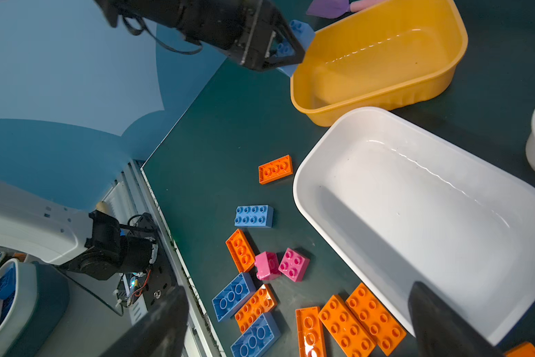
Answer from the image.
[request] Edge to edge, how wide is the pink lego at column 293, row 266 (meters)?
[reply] Around 0.035 meters, I'd say.
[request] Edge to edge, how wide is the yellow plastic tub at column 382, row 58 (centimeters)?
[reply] It's about 17.1 centimeters across.
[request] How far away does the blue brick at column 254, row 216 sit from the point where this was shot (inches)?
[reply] Depth: 15.2 inches.
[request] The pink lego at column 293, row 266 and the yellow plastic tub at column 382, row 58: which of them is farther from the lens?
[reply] The yellow plastic tub is deeper.
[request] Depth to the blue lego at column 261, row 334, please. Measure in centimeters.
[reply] Its depth is about 30.9 centimeters.
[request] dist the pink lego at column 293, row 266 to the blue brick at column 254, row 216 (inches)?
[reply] Best guess: 4.1 inches.
